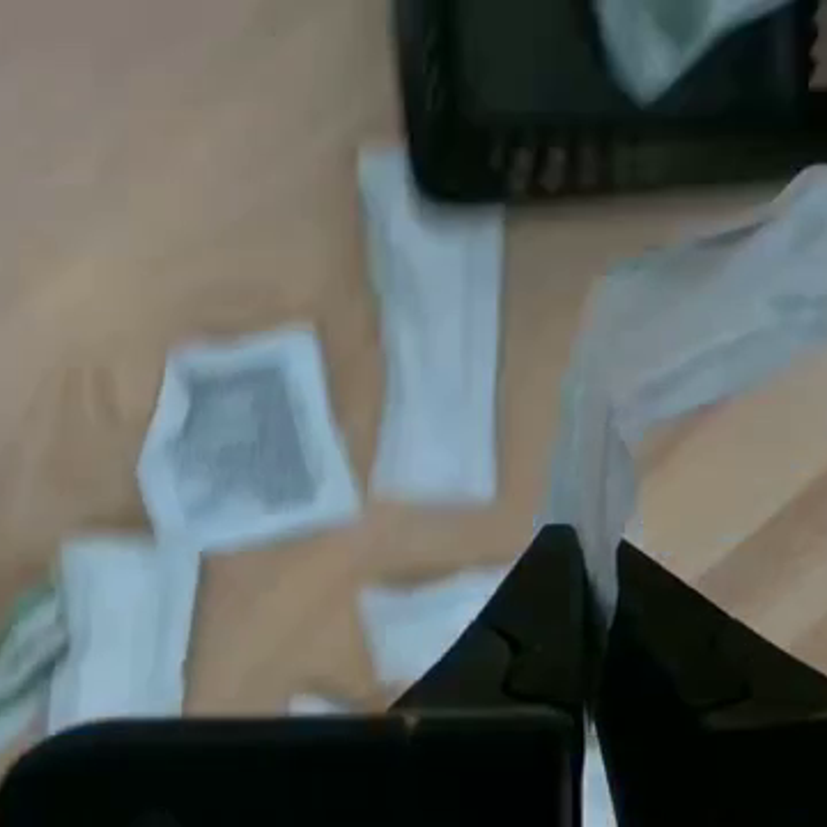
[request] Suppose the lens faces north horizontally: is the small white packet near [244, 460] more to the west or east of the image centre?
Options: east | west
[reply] west
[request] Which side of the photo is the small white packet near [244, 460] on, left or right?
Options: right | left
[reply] left
